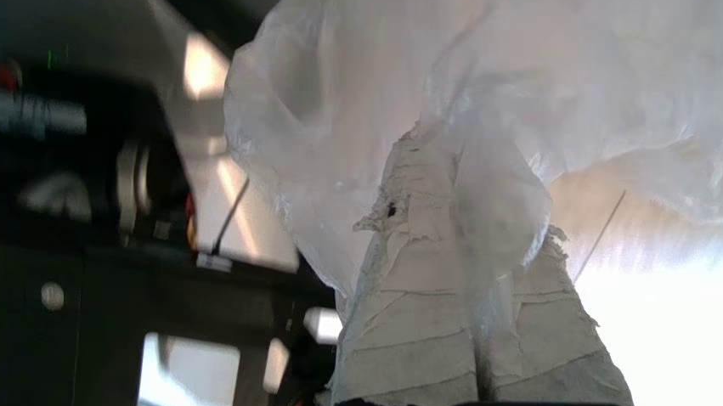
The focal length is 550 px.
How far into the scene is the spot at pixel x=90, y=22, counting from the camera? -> roughly 45.3 cm
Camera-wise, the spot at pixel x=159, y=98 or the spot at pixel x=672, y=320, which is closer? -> the spot at pixel x=159, y=98
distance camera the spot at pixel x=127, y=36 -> roughly 45.7 cm
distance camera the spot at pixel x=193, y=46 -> roughly 45.8 cm
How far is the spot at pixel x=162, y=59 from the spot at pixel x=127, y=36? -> roughly 3.2 cm
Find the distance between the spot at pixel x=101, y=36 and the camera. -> roughly 45.9 cm
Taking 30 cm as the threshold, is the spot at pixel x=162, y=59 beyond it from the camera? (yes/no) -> yes
